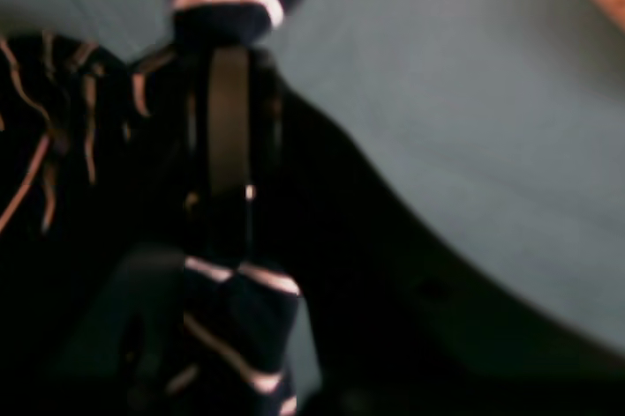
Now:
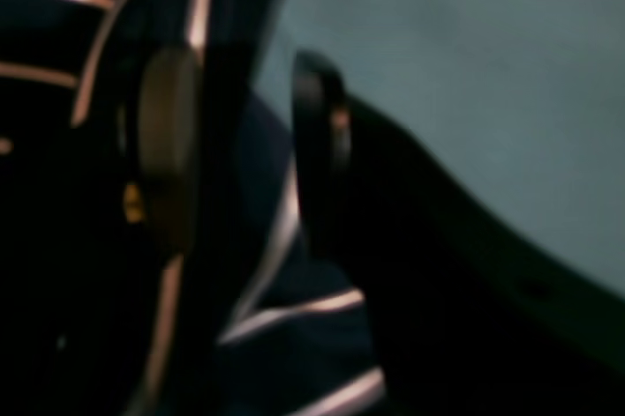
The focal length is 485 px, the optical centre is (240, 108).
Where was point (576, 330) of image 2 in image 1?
on the gripper
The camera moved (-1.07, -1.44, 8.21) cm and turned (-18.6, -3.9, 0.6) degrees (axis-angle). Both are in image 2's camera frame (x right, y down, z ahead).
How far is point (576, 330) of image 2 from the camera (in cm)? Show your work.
In image 1: it moves with the camera, so can't triangulate
Estimated depth: about 4.8 cm
